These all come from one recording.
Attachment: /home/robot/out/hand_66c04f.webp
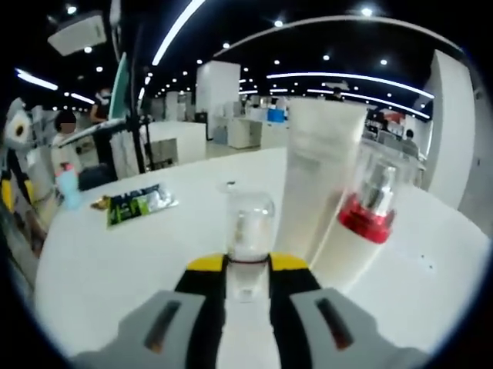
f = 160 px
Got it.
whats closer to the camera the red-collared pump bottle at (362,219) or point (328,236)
red-collared pump bottle at (362,219)
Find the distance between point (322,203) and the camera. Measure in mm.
102
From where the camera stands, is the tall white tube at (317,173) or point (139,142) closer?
tall white tube at (317,173)
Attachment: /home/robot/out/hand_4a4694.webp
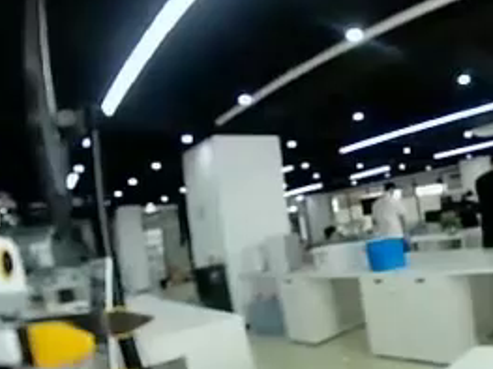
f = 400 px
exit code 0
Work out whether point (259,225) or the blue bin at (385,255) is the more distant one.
point (259,225)
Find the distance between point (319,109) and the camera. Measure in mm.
4943
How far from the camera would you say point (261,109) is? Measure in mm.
4911
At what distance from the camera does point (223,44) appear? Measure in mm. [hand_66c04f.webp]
2630
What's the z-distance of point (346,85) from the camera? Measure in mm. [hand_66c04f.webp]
4265
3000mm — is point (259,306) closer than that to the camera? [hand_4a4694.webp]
no
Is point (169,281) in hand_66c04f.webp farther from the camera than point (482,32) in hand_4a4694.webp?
no
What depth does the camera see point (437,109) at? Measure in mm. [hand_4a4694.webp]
4690
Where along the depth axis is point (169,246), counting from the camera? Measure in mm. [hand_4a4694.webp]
5734
